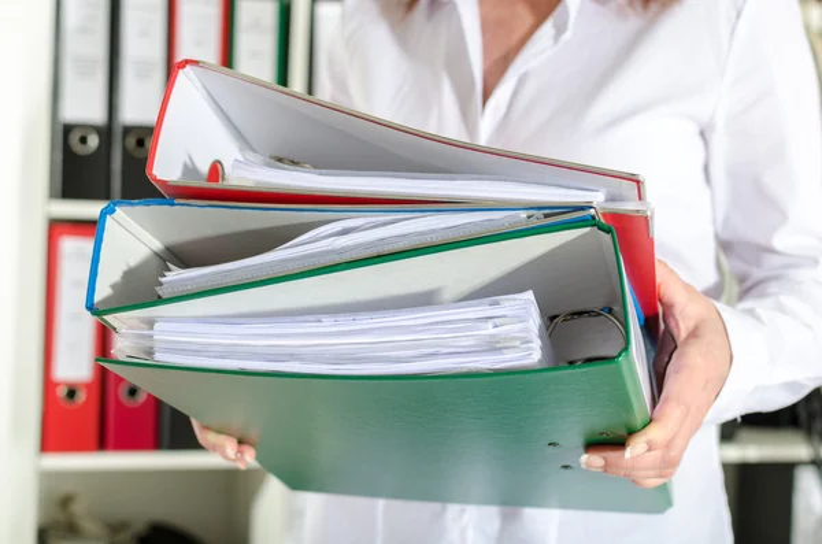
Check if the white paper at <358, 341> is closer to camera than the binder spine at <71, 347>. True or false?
True

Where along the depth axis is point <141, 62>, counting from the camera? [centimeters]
It's about 155 centimeters away.

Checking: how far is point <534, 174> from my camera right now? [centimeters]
Roughly 83 centimeters from the viewpoint.

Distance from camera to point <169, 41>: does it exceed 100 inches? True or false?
False

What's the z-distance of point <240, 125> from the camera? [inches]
The camera is 37 inches from point <240, 125>.

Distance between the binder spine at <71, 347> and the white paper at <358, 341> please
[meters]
Approximately 0.82 meters.

